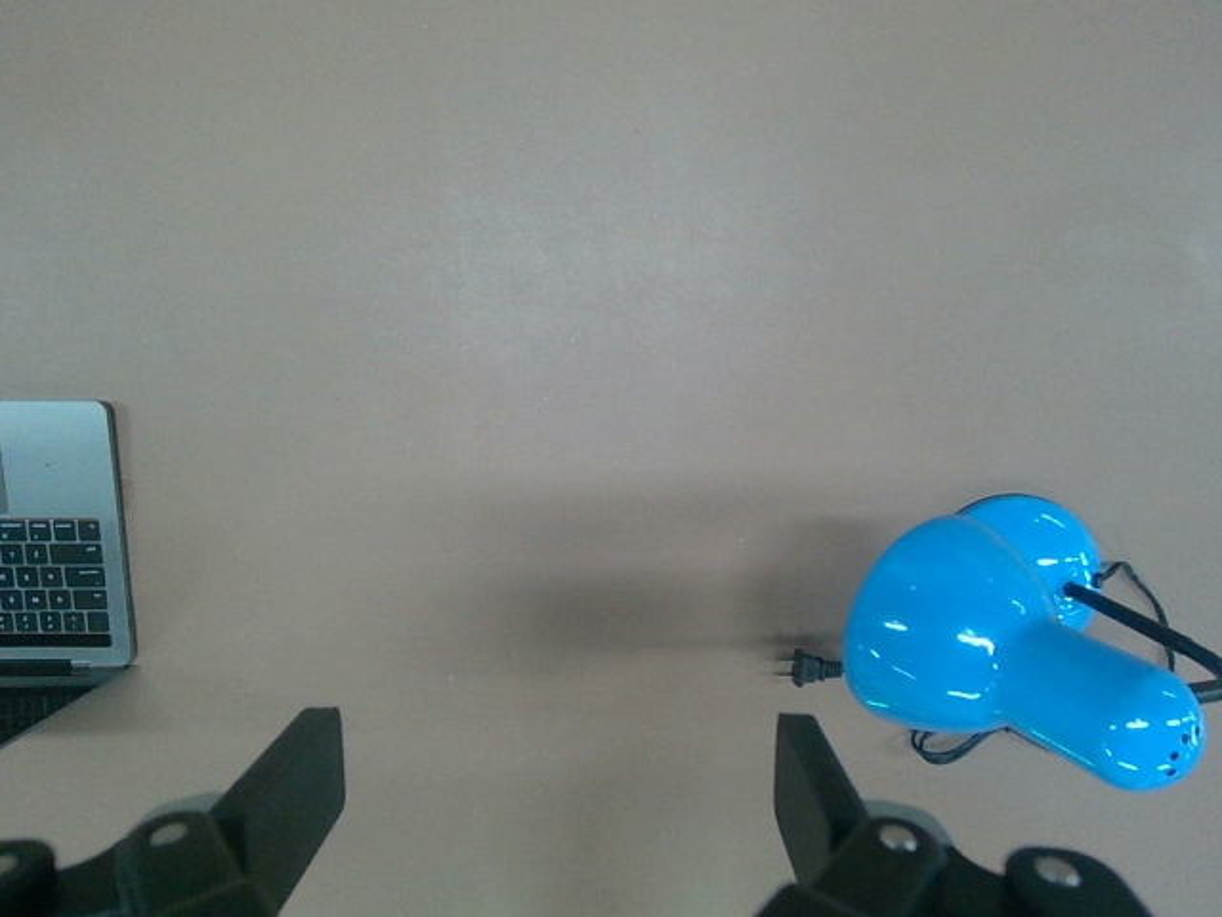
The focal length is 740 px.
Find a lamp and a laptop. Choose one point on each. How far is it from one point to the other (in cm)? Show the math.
Lamp: at (965, 640), depth ~ 34.5 cm
Laptop: at (65, 587), depth ~ 57.4 cm
Gap across the image ~ 59.6 cm
Depth gap = 57.4 - 34.5 = 22.9 cm
Distance = sqrt(gap across the image**2 + depth gap**2) = sqrt(59.6**2 + 22.9**2) = 63.8 cm
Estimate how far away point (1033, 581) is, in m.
0.362
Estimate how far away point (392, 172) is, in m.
0.540
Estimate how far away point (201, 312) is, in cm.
55.4
